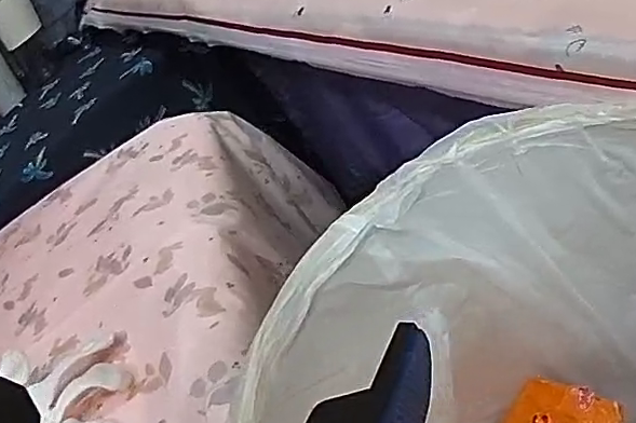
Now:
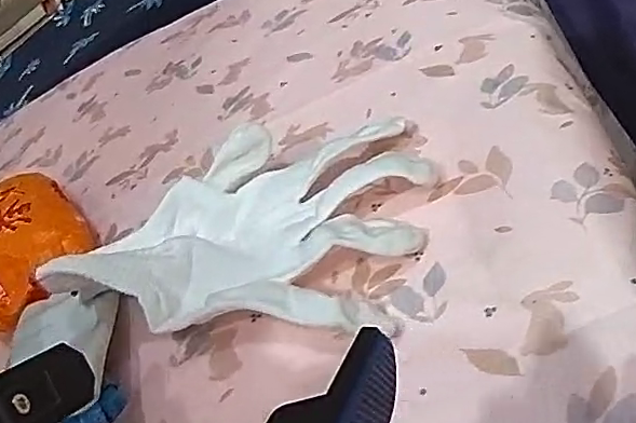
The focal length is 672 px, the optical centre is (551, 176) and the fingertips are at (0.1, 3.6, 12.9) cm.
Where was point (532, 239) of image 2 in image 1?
out of view
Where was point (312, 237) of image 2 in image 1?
out of view
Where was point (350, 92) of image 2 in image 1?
[91, 305]
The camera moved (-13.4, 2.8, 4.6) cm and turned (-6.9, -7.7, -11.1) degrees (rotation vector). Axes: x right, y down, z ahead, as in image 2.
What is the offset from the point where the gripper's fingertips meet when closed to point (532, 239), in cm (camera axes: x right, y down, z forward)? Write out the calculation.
In image 1: out of view, so can't triangulate
Estimated depth ≈ 22.3 cm
Right of the camera = (x − centre x) × depth / focal length = (532 − 551) × 22.3 / 672 = -0.6 cm
Down from the camera = (y − centre y) × depth / focal length = (239 − 176) × 22.3 / 672 = 2.1 cm
Offset = (right, down, depth) − fingertips = (-0.6, 2.1, 22.3) − (0.1, 3.6, 12.9) = (-0.7, -1.5, 9.4) cm
Between the fingers? no
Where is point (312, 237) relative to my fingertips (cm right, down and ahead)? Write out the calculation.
In image 1: out of view, so can't triangulate
Estimated depth ≈ 23.1 cm
Right of the camera ≈ -8.6 cm
Down from the camera ≈ 2.2 cm
Offset = (right, down, depth) − fingertips = (-8.6, 2.2, 23.1) − (0.1, 3.6, 12.9) = (-8.7, -1.4, 10.2) cm
Between the fingers? no
